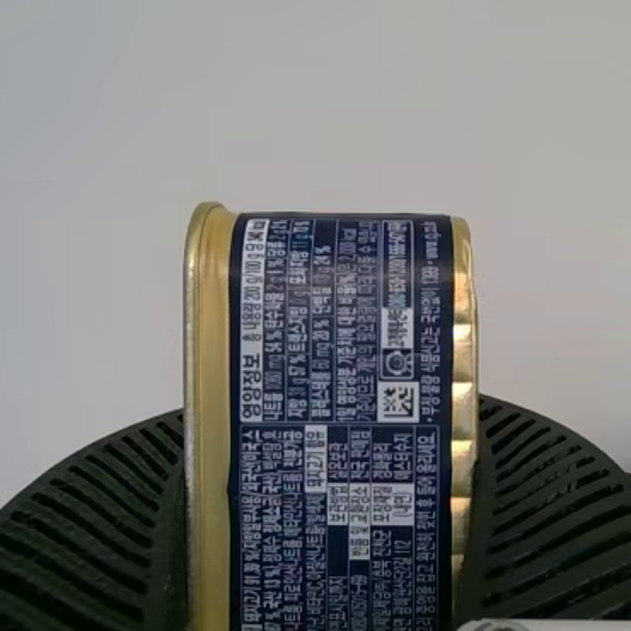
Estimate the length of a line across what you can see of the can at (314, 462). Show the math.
Actual span ~ 4.5 cm
Edges: (186, 462), (474, 462)
Span in pixels = 474 - 186 = 288 px
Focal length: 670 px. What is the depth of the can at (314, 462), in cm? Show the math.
Depth = focal length * actual span / span in pixels = 670 * 4.5 / 288 = 10.5 cm
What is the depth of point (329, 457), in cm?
10.3
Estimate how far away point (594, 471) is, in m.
0.105
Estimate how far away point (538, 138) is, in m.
0.590
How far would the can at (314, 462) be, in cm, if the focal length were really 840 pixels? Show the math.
Depth = focal length * actual span / span in pixels = 840 * 4.5 / 288 = 13.1 cm
